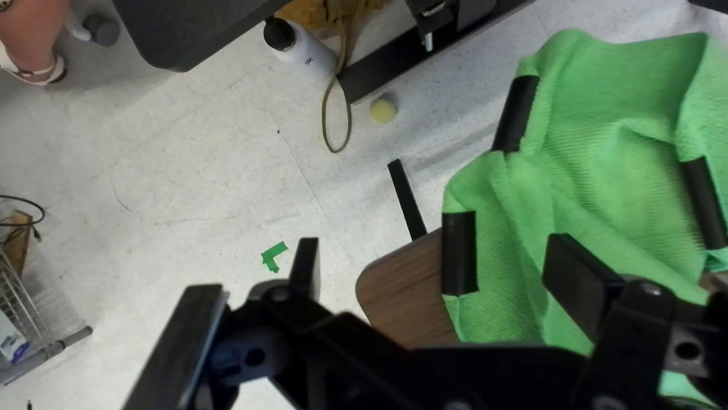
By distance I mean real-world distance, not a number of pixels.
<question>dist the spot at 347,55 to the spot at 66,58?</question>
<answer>74 cm</answer>
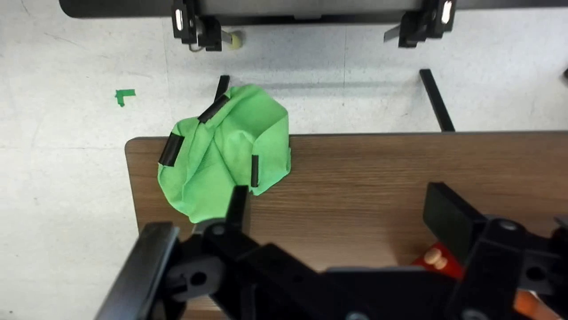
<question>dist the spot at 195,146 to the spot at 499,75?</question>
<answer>100 cm</answer>
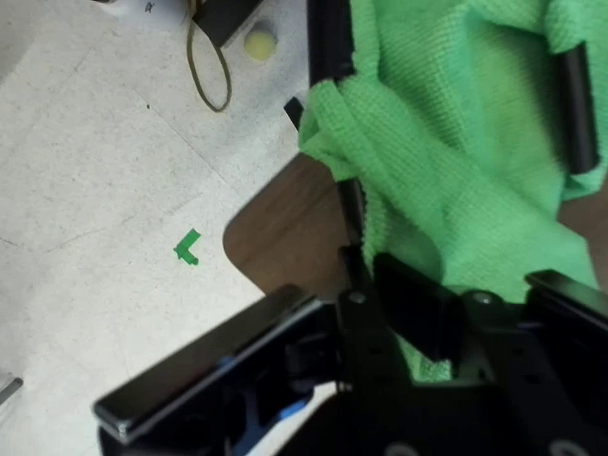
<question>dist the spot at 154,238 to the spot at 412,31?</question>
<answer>90 cm</answer>
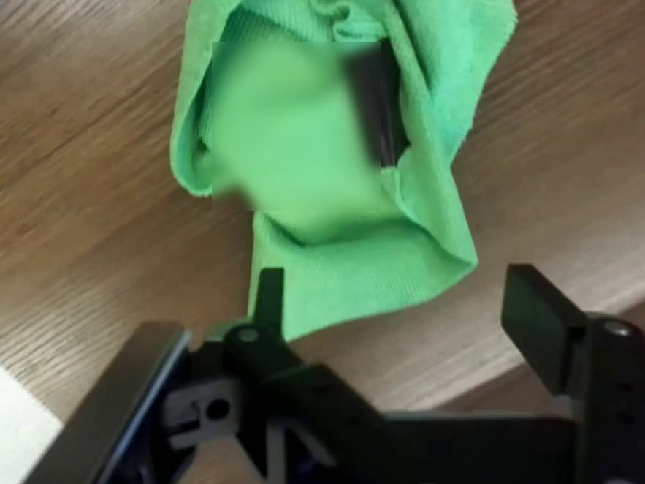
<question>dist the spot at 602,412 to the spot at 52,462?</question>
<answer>9 cm</answer>
